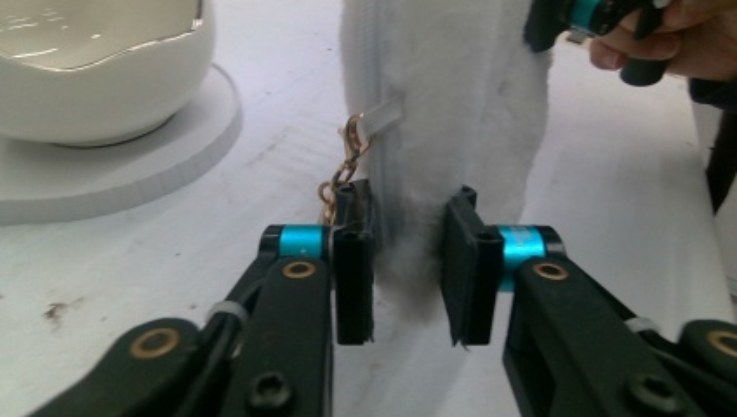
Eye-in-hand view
[request] how far apart the white bowl located at column 105, row 70 and the surface at column 265, row 16
Use cm. Roughly is fine. Answer in a sentence.
[reply] Measured in 3D, the distance from the white bowl located at column 105, row 70 to the surface at column 265, row 16 is 29 cm.
[request] Next: the white bowl located at column 105, row 70 or the white furry pouch located at column 444, row 112, which is closer to the camera? Answer in a sentence.
[reply] Looking at the white bowl located at column 105, row 70 and the white furry pouch located at column 444, row 112, the camera sits closer to the white furry pouch.
[request] Tell me the distance from the viewpoint to the surface at column 621, row 141. Use cm. Roughly is fine. Answer in a sentence.
[reply] The surface at column 621, row 141 is at a depth of 31 cm.
[request] Give the depth of the surface at column 265, row 23 relative to the camera. Use cm. Roughly is fine. Answer in a sentence.
[reply] Looking through the camera, the surface at column 265, row 23 is about 38 cm away.
[request] Calculate the distance from the surface at column 265, row 23 to the white furry pouch located at column 444, row 112. Use cm. Roughly is fine. Answer in a sentence.
[reply] Measured point to point, the surface at column 265, row 23 and the white furry pouch located at column 444, row 112 are 35 cm apart.
[request] the surface at column 405, row 289 or the surface at column 412, row 56 nearer to camera
Answer in a sentence.
[reply] For the surface at column 405, row 289 versus the surface at column 412, row 56, closer to the camera is the surface at column 412, row 56.
[request] What's the depth of the surface at column 265, row 16 in this frame, in cm? Roughly is fine. Answer in a sentence.
[reply] In this image, the depth of the surface at column 265, row 16 is roughly 40 cm.
[request] I'd like the distance from the camera to the surface at column 162, row 264. Use cm. Roughly is fine. Answer in a sentence.
[reply] The surface at column 162, row 264 has a depth from the camera of 17 cm.
